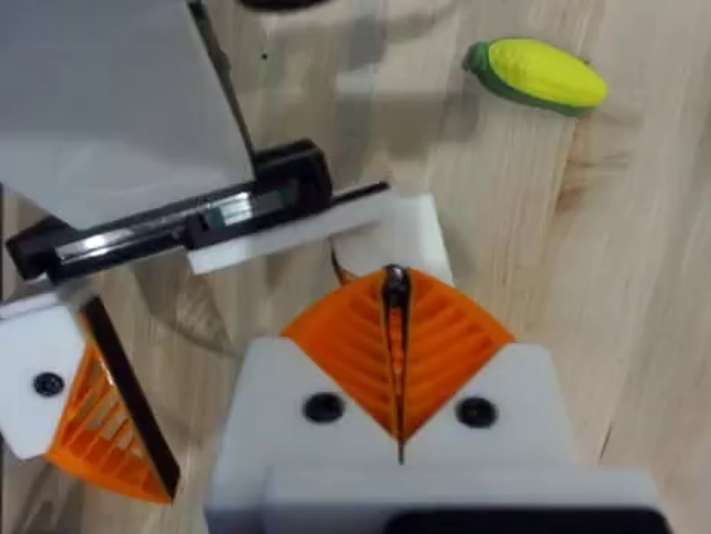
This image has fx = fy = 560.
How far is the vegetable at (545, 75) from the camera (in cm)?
35.3
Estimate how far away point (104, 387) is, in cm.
20.9
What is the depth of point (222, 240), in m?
0.181
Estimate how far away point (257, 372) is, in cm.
13.8
